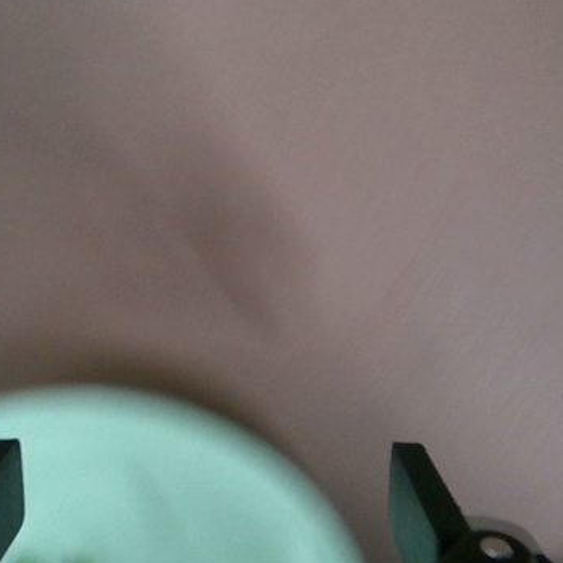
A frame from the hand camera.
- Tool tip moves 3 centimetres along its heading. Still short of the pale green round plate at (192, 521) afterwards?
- yes
